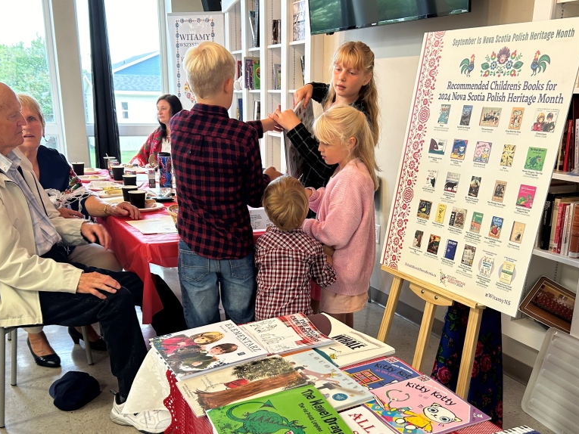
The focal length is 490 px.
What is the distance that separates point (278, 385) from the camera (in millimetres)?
1114

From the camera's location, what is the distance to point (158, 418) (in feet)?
6.77

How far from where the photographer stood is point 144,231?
2200 mm

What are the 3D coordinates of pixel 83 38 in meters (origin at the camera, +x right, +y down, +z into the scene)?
(-2.28, -1.98, 5.65)

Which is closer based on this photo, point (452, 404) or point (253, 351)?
point (452, 404)

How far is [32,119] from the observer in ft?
8.78

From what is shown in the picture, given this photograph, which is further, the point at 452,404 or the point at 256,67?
the point at 256,67

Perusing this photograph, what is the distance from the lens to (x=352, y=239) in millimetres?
2034

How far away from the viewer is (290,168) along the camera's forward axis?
2366mm

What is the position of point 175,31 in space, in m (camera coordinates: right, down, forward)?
(-1.26, -2.07, 5.59)

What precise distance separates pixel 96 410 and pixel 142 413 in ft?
1.03

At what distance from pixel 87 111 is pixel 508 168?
17.7ft

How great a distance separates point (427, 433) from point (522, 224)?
2.52ft

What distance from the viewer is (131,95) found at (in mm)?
6136

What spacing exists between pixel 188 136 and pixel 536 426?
76.8 inches

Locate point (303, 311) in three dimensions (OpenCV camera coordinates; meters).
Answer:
(0.06, 0.38, 1.98)

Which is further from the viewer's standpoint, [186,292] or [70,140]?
[70,140]

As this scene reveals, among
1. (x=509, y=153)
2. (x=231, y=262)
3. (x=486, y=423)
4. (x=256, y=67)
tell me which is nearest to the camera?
(x=486, y=423)

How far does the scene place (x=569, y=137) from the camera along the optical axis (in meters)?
2.05

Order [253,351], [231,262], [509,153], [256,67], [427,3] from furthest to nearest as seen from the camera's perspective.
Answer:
[256,67] > [427,3] > [231,262] > [509,153] > [253,351]

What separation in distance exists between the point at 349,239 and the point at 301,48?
8.33ft

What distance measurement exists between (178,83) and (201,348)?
16.5 ft

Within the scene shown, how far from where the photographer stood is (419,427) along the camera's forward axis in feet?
3.29
